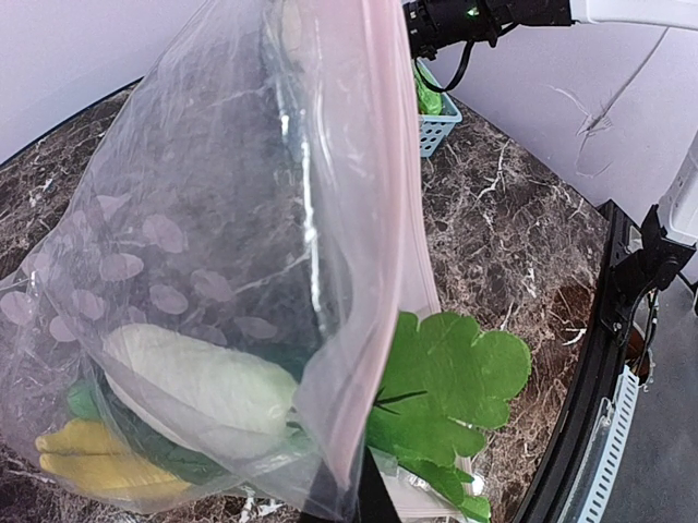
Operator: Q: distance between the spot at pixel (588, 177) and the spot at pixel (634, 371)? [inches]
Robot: I get 14.9 in.
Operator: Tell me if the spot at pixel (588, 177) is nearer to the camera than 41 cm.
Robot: No
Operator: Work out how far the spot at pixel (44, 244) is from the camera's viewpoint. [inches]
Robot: 11.7 in from the camera.
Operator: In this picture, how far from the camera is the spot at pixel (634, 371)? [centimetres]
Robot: 39.6 cm.
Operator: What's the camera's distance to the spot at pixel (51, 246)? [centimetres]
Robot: That's 29.8 cm.
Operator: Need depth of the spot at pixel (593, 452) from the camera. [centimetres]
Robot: Maybe 32.5 cm.
